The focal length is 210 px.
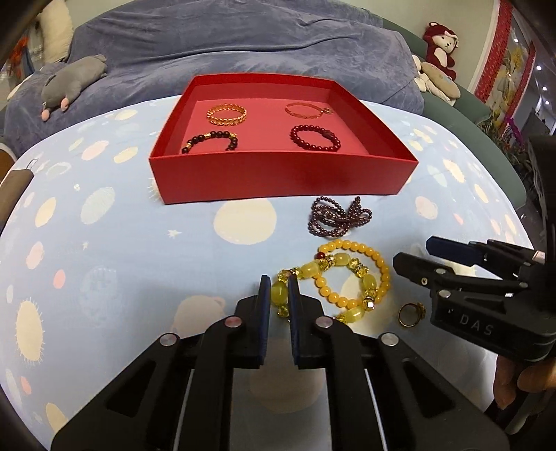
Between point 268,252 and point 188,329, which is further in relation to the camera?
point 268,252

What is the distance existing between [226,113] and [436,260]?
1.067ft

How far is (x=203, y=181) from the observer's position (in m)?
0.156

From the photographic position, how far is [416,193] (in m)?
0.225

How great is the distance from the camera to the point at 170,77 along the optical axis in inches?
22.43

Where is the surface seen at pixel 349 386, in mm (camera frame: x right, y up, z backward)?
(20, -45, -45)

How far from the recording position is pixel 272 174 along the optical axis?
164mm

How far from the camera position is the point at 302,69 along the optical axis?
69.8cm

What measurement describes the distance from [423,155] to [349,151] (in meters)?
0.169

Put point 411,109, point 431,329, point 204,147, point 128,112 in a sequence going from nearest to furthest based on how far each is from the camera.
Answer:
point 431,329 < point 204,147 < point 128,112 < point 411,109

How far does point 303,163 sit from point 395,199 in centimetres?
12.4

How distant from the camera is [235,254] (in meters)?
0.151

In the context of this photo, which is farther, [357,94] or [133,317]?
[357,94]

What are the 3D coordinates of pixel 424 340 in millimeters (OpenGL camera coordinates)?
(118, -93, -124)

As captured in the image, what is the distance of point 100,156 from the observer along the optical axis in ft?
0.660

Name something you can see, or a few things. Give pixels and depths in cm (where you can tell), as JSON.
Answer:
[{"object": "red box", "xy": [278, 173], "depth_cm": 16.4}, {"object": "yellow bracelet", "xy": [342, 281]}]

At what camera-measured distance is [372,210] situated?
0.196 metres

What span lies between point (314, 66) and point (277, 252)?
3.061ft
